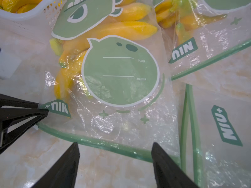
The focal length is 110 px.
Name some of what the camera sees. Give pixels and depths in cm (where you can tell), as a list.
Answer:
- green zip strip (108, 146): 19.7 cm
- clear zip-top bag (121, 71)

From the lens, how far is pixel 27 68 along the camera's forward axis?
0.243 m

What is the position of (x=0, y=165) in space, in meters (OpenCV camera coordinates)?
(-0.227, 0.121, 0.177)

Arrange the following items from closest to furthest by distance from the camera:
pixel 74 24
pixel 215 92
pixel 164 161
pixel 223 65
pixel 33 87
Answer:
pixel 164 161
pixel 74 24
pixel 33 87
pixel 215 92
pixel 223 65

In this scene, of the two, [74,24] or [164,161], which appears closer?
[164,161]

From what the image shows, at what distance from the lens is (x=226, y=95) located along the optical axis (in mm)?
262

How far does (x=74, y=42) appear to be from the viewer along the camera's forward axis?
0.177 m

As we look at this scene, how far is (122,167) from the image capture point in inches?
7.72

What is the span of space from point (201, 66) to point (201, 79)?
5.3cm

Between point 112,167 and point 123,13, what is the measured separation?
264mm

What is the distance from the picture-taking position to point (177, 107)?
0.799ft

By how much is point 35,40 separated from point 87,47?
21.8 centimetres

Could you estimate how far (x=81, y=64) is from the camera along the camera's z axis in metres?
0.180

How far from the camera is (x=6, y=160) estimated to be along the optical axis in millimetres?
180

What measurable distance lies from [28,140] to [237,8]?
0.442 meters

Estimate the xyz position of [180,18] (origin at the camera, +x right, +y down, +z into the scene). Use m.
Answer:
(0.114, -0.147, 0.224)

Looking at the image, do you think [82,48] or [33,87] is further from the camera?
[33,87]

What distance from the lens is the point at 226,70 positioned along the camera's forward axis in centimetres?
28.7
